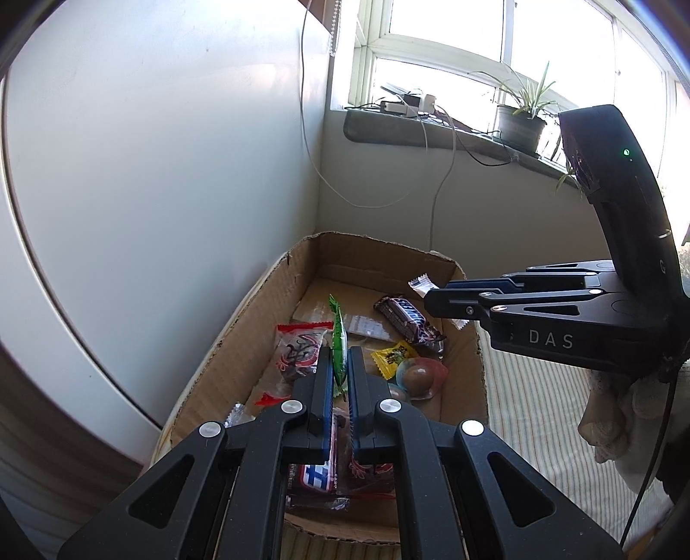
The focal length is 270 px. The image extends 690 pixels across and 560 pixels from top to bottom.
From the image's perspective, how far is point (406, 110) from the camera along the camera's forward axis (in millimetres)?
556

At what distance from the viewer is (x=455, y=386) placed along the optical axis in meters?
0.185

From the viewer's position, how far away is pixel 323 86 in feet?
1.481

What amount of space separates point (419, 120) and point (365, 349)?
0.525 m

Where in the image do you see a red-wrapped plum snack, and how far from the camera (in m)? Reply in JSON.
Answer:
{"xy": [298, 353], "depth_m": 0.187}

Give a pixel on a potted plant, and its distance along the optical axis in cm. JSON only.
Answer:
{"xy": [520, 121], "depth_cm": 44.8}

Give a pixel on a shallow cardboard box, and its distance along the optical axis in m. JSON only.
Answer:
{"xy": [259, 302], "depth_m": 0.199}

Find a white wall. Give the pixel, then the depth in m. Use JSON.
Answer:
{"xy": [173, 151], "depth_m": 0.145}

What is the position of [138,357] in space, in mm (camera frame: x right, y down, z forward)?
(-146, 51, 147)

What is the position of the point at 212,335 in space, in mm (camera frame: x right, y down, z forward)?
(-136, 53, 258)

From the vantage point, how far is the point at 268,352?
0.705 ft

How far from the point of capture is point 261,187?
12.48 inches

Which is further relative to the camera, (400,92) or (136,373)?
(400,92)

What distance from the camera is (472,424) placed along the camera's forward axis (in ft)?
0.216

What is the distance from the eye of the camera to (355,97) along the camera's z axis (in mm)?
1018

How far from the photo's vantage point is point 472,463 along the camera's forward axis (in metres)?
0.050

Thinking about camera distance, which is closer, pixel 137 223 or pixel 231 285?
pixel 137 223

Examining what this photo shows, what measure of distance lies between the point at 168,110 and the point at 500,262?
0.771 m

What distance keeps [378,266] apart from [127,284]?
0.243 metres

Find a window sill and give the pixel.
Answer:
[431,129]

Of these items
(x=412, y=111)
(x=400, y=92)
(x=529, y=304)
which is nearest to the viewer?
(x=529, y=304)

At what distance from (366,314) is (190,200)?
0.652ft

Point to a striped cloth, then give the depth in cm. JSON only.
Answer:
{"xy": [531, 414], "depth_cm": 18.6}
